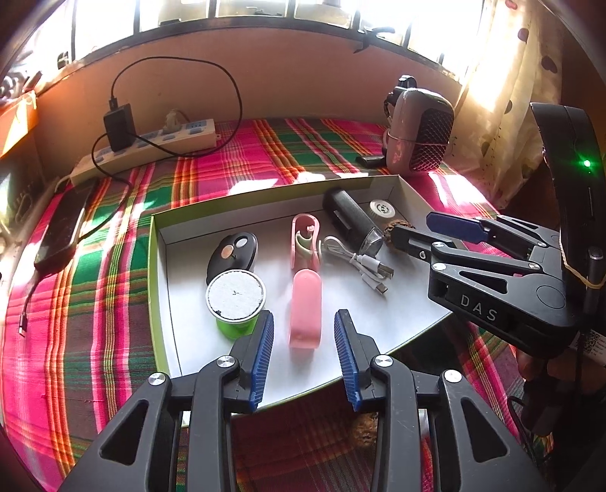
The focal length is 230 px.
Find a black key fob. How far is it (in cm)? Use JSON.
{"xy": [236, 250], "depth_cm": 15.6}
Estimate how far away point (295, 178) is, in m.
0.256
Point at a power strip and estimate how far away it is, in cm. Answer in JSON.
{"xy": [196, 135], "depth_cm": 27.2}
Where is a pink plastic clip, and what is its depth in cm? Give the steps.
Location: (306, 306)
Edges: (304, 348), (308, 269)
Span in the image = √((308 - 304)² + (348 - 269)²) = 79 px
Physical span ≈ 4.8 cm
Depth = focal length × physical span / span in the image = 230 × 4.8 / 79 = 14.0 cm
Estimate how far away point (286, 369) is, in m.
0.130
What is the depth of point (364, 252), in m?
0.176
